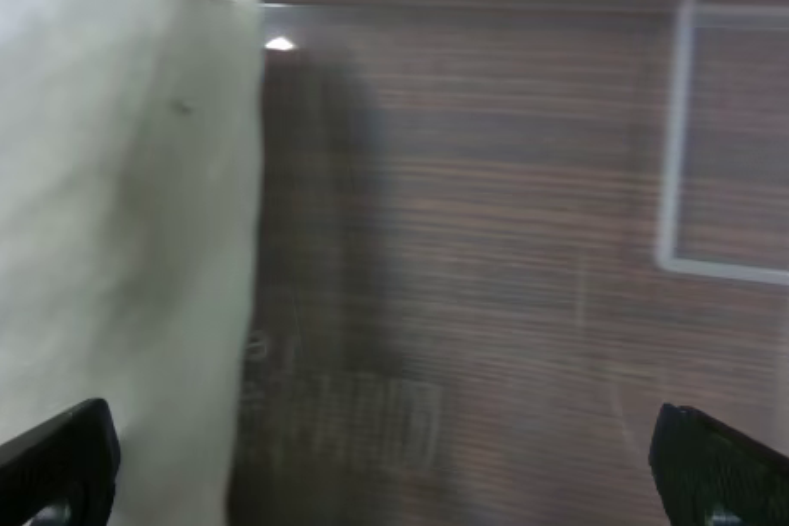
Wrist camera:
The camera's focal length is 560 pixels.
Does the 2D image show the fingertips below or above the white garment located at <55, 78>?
The fingertips appear below the white garment located at <55, 78> in the 2D image.
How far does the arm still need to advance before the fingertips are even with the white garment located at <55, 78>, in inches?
Approximately 1.6 in.
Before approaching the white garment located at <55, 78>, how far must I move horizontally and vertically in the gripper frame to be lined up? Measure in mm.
You'd move 69 mm left and 52 mm up.
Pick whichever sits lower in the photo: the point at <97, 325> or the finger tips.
In the photo, the finger tips appear lower than the point at <97, 325>.
